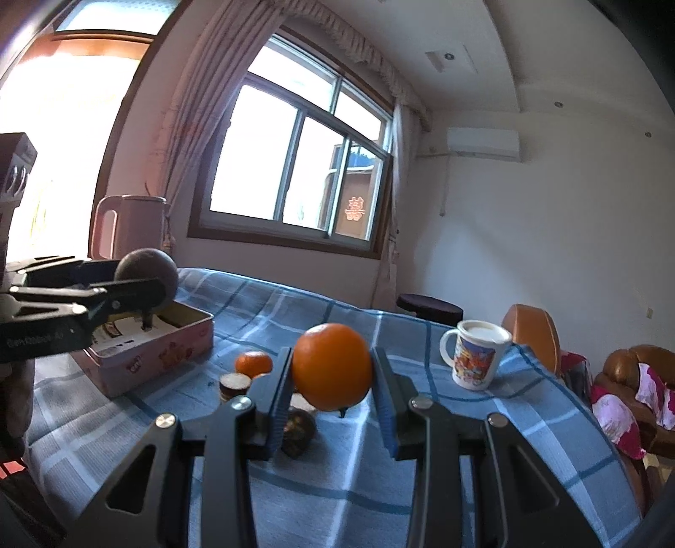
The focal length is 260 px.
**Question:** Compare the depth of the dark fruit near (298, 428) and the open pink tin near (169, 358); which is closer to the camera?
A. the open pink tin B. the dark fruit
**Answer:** B

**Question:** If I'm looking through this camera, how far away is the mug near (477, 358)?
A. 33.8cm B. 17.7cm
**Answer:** A

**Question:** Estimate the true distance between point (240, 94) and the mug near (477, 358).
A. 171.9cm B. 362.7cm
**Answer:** A

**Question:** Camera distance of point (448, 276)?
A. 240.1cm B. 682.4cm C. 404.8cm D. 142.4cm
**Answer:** A

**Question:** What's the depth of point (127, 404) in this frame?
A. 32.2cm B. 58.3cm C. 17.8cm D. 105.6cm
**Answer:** C

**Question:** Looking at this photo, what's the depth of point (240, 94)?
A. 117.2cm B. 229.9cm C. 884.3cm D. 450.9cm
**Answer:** A

